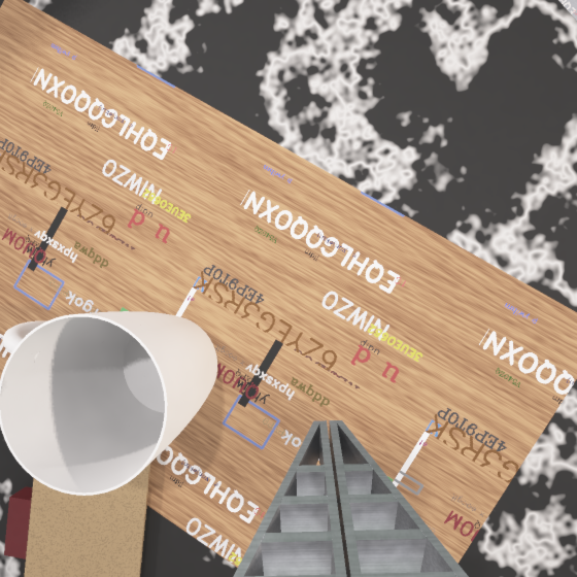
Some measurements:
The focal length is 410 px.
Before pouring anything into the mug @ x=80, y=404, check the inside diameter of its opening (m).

0.090m.

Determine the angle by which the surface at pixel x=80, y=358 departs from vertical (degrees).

4°.

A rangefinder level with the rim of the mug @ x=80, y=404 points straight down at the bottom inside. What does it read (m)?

0.113m.

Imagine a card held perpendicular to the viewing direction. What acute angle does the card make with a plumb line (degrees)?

84°.

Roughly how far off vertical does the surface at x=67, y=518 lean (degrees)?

71°.

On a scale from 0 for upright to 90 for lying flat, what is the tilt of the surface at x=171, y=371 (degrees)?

0°.

